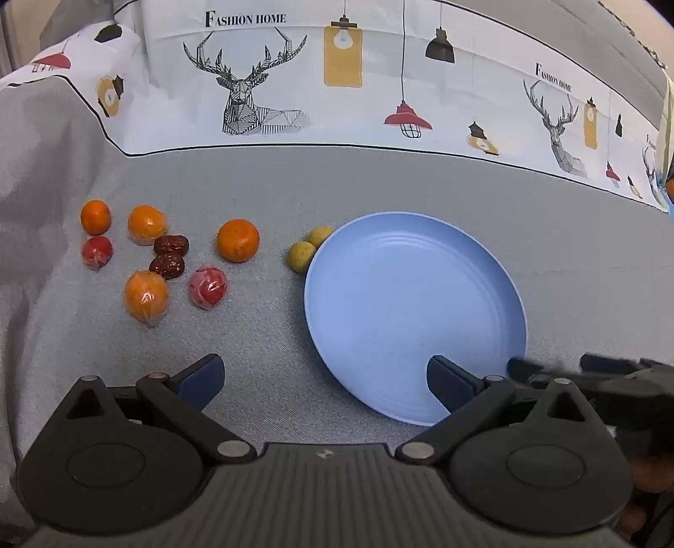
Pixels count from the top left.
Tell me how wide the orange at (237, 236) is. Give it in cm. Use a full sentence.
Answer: From the image, the width of the orange at (237, 236) is estimated at 3.8 cm.
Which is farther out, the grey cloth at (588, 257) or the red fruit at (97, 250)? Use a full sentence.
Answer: In terms of distance to the camera, between the grey cloth at (588, 257) and the red fruit at (97, 250) the larger belongs to the grey cloth.
